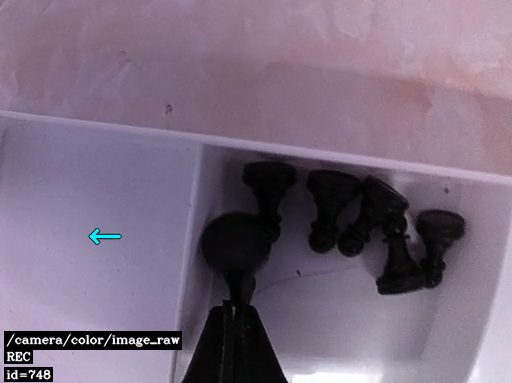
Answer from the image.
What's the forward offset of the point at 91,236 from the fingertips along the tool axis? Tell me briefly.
Close to 3.1 cm.
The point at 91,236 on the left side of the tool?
Yes.
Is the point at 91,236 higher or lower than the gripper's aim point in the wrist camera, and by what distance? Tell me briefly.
Go 0.4 cm up.
